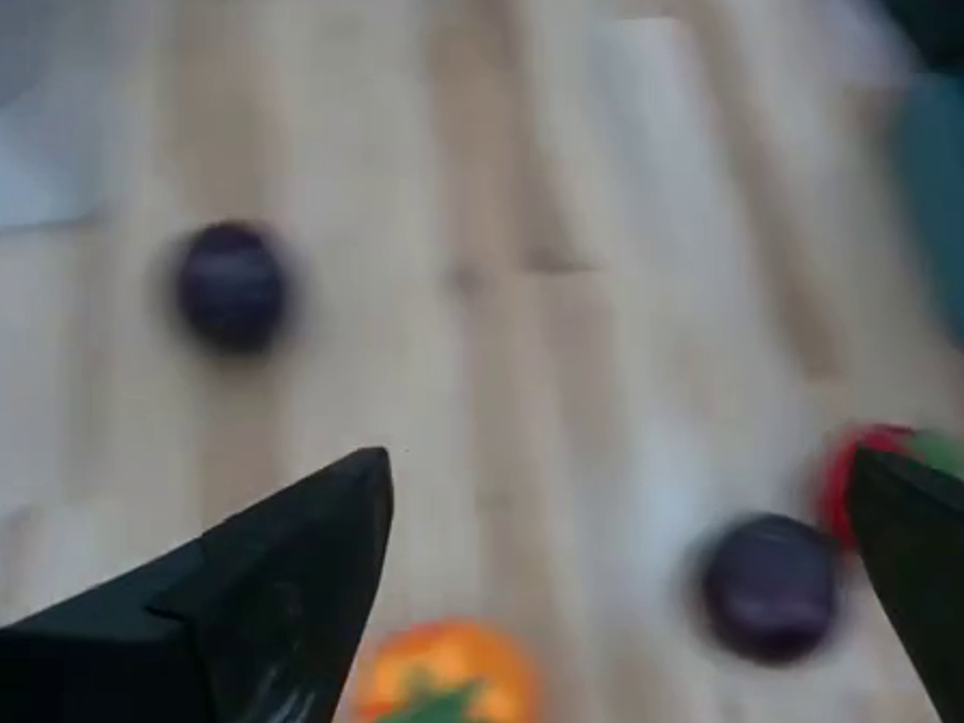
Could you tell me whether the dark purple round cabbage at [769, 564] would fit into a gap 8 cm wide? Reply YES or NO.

YES

